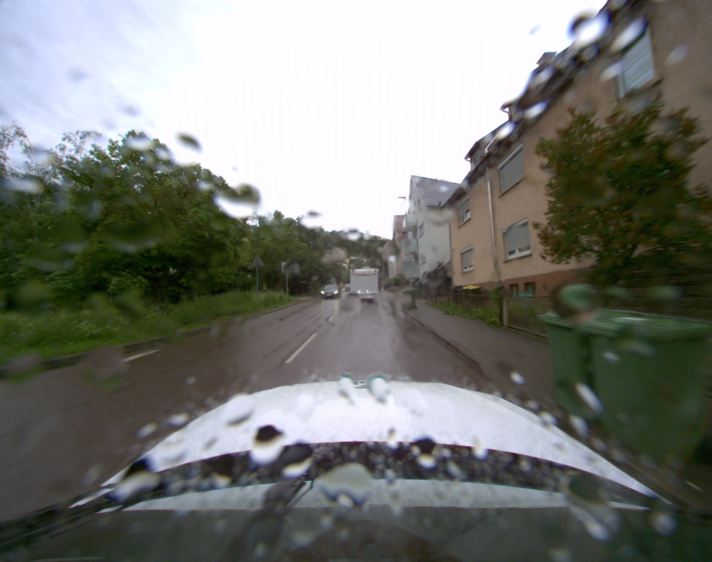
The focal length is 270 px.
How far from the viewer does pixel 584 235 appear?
4.73 metres

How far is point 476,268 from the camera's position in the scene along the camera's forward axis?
14.2 meters

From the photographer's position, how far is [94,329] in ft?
22.9

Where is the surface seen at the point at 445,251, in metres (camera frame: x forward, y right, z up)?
(24.22, 7.65, 2.54)

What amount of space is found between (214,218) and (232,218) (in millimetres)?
1012

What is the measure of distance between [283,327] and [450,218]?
1365cm

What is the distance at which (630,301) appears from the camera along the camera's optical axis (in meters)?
6.04

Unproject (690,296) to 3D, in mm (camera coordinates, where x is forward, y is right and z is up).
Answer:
(4931, 6091, -314)

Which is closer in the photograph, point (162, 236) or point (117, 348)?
point (117, 348)

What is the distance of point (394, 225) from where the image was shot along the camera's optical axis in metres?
45.9

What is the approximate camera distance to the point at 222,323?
9.69 m

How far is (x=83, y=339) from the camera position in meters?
6.59

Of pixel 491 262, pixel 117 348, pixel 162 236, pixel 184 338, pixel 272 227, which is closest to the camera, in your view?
pixel 117 348

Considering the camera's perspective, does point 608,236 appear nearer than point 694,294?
Yes

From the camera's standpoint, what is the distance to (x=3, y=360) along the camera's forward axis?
511 centimetres

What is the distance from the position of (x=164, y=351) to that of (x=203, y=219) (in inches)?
200

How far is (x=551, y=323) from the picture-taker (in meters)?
2.93

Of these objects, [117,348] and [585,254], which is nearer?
[585,254]

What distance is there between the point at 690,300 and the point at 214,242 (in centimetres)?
1287

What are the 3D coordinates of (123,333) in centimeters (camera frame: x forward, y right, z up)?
(718, -639, -143)

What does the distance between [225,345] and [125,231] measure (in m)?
5.37

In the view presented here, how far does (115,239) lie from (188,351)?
16.0 ft

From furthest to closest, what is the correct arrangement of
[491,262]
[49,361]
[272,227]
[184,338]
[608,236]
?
1. [272,227]
2. [491,262]
3. [184,338]
4. [49,361]
5. [608,236]
